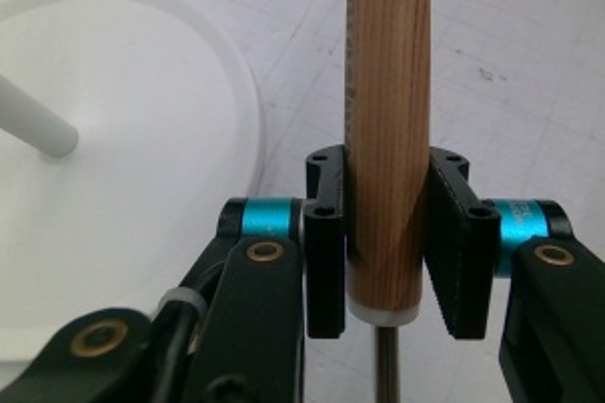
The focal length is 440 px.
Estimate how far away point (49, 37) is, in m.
0.246
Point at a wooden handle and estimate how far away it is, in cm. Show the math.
Position in the image: (387, 103)
Opposite edges: (345, 121), (427, 121)
Apparent size = 427 − 345 = 82 px
True size ≈ 1.6 cm
Distance = focal length × true size ÷ apparent size = 440 × 1.6 ÷ 82 = 8.6 cm
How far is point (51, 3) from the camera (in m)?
0.254
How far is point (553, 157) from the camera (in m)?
0.228
